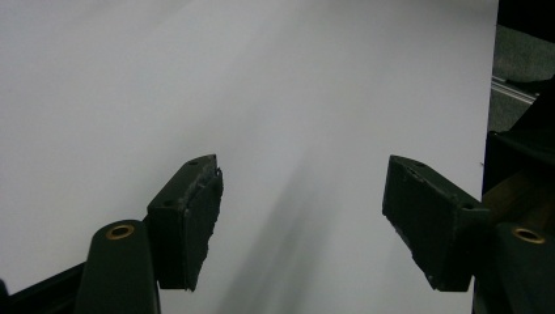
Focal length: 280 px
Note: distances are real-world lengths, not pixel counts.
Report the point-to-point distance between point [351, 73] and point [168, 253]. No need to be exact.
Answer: roughly 22 centimetres
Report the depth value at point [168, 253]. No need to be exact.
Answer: roughly 7 centimetres
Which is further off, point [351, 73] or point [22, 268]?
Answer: point [351, 73]
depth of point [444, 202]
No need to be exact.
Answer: roughly 7 centimetres
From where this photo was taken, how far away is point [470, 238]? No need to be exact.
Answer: roughly 7 centimetres
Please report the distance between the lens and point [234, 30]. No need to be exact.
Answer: roughly 26 centimetres
